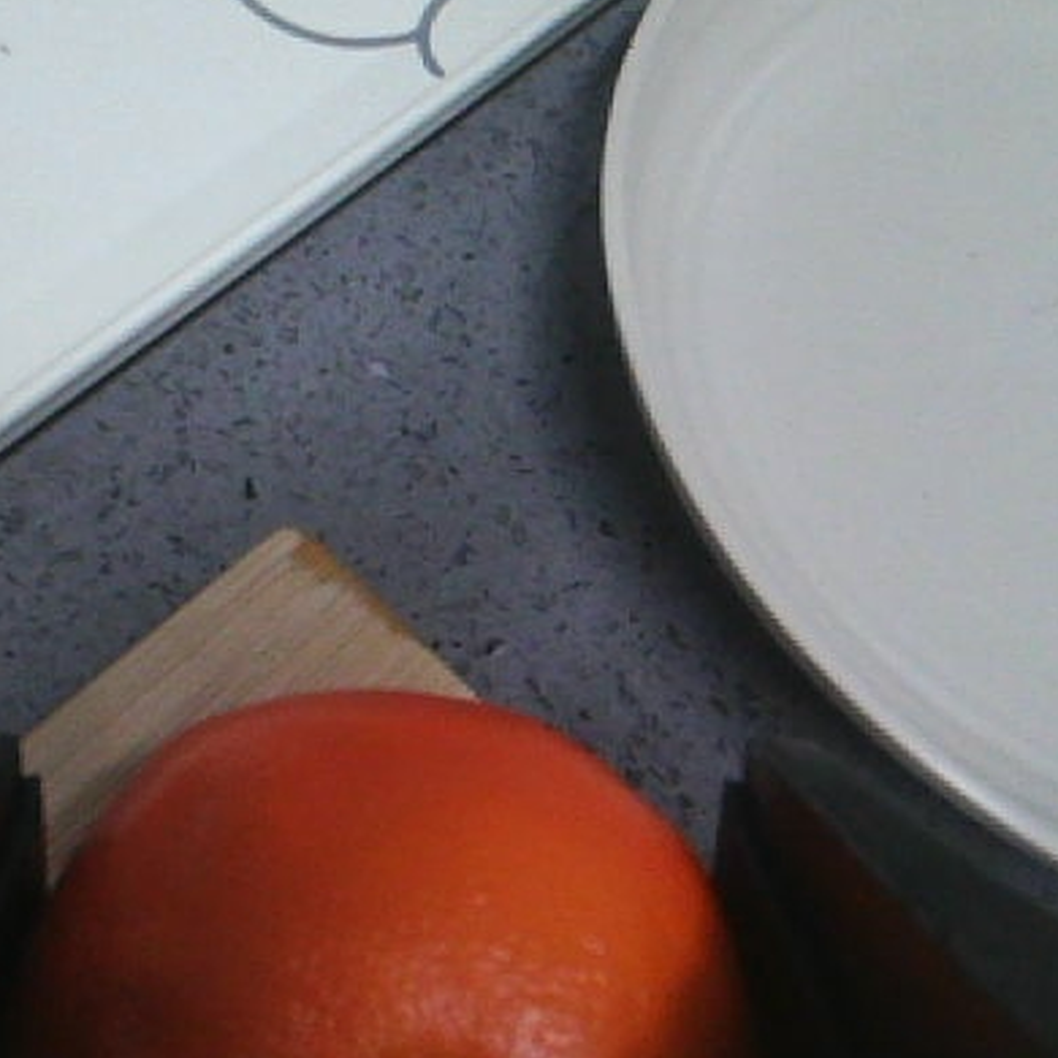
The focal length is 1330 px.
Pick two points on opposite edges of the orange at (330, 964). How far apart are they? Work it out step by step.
Actual size ≈ 5.3 cm
Endpoints: (33, 964), (733, 964)
Size in pixels = 733 - 33 = 700 px
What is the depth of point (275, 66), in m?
0.224
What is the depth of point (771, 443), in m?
0.204
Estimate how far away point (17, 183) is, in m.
0.208
